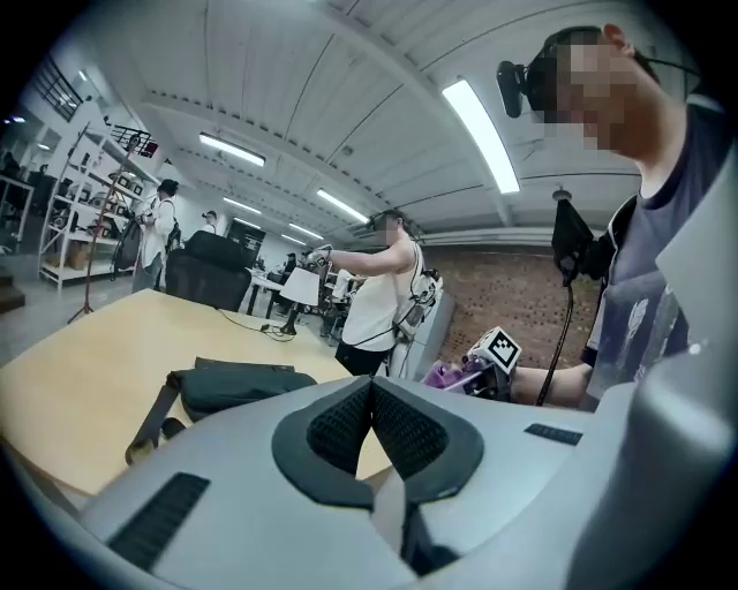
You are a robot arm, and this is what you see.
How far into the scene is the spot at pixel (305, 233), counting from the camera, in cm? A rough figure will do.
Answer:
Approximately 522 centimeters
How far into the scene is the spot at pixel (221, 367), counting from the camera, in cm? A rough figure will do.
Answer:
Approximately 38 centimeters
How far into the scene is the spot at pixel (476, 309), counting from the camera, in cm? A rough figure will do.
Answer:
Approximately 249 centimeters
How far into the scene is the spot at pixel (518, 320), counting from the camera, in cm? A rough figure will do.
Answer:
Approximately 198 centimeters
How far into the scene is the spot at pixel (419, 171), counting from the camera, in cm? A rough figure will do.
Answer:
Approximately 211 centimeters
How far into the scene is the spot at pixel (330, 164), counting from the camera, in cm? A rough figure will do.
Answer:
Approximately 245 centimeters
